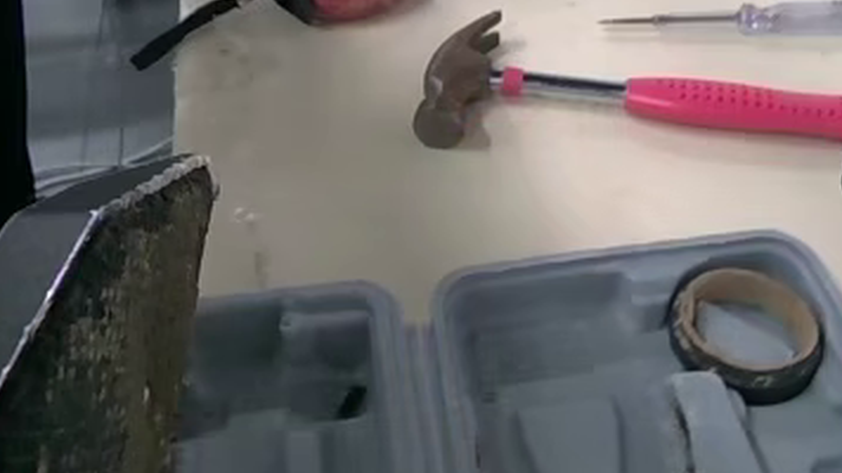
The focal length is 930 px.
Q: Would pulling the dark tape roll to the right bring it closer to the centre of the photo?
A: no
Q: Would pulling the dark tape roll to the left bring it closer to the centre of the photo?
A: yes
